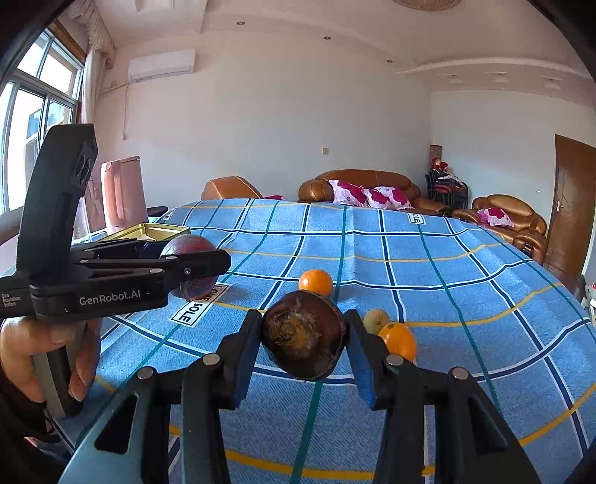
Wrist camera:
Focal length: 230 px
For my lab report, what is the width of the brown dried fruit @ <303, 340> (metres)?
About 0.040 metres.

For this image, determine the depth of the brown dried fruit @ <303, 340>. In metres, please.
That's 0.095 metres.

